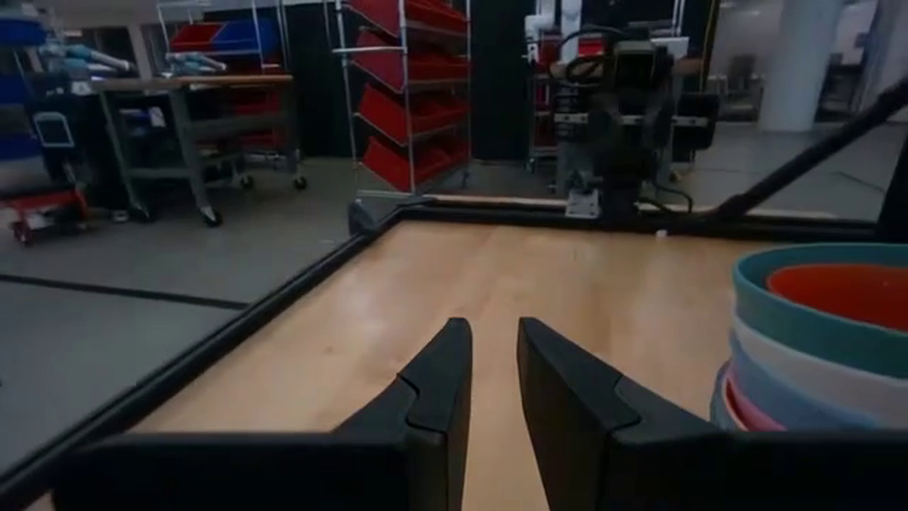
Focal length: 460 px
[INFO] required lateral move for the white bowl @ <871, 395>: Right.
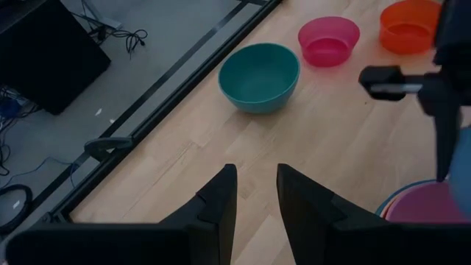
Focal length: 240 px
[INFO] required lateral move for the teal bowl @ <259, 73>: Right.
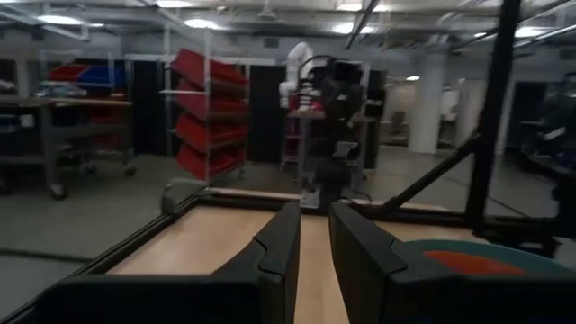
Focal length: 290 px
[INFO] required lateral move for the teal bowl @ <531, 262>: Right.
